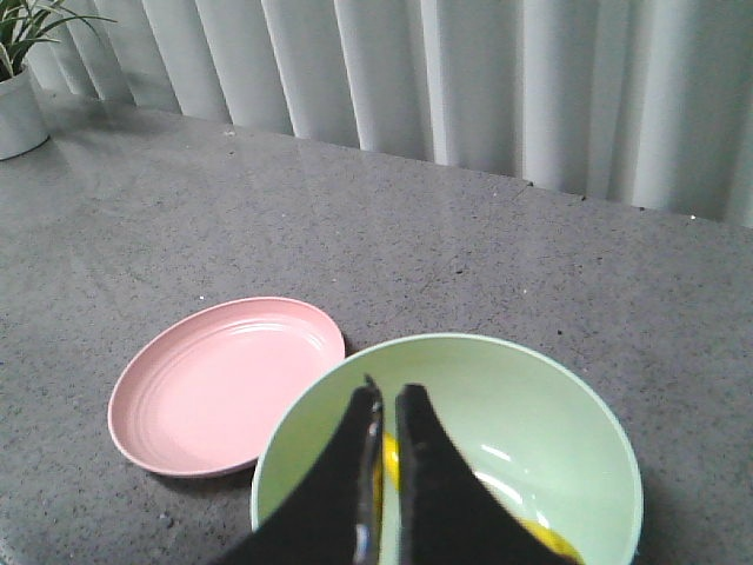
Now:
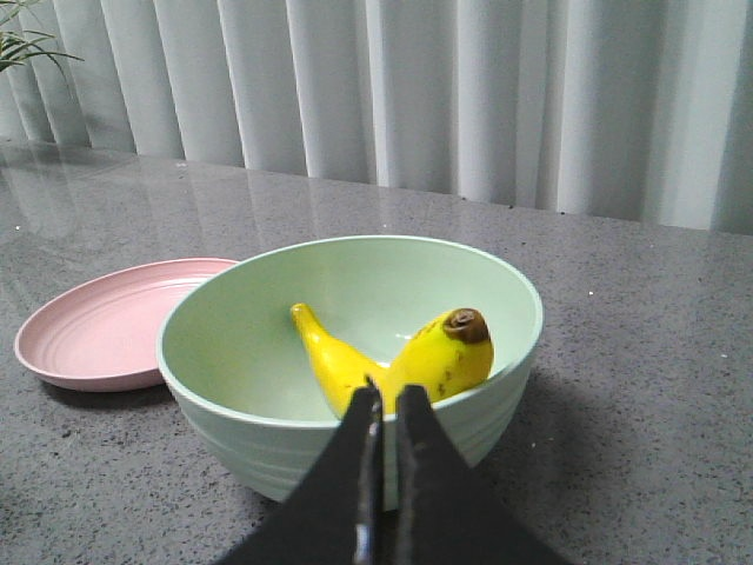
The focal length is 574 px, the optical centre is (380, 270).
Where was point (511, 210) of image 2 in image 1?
[584, 203]
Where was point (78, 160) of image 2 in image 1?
[126, 127]
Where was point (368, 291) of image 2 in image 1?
[446, 386]
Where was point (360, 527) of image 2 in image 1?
on the gripper
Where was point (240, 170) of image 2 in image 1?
[290, 139]
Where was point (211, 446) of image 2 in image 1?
out of view
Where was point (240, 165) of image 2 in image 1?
[289, 132]
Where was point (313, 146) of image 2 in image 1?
[365, 120]
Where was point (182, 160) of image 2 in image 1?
[230, 126]
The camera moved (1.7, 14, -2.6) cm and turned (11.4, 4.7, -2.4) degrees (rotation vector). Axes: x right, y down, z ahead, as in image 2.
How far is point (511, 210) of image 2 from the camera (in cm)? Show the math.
Match in image 1: (584, 203)
Lens distortion: small
Without the rotation = (584, 203) rotated by (-11.4, -4.7, 2.4) degrees = (532, 325)
Shift in y = 325 - 210 = 115 px
Pixels from centre = 325 - 270 = 55 px
Depth = (focal length * move down - pixels from centre * move ahead) / shift = (574 * 14 - 55 * (-2.6)) / 115 = (8036 - (-143)) / 115 = 8179 / 115 = 71.1 cm
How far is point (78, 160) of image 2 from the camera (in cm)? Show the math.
Match in image 1: (126, 127)
Lens distortion: small
Without the rotation = (126, 127) rotated by (-11.4, -4.7, 2.4) degrees = (80, 229)
Shift in y = 229 - 160 = 69 px
Pixels from centre = 229 - 270 = -41 px
Depth = (focal length * move down - pixels from centre * move ahead) / shift = (574 * 14 - (-41) * (-2.6)) / 69 = (8036 - 106.6) / 69 = 7929.4 / 69 = 114.9 cm
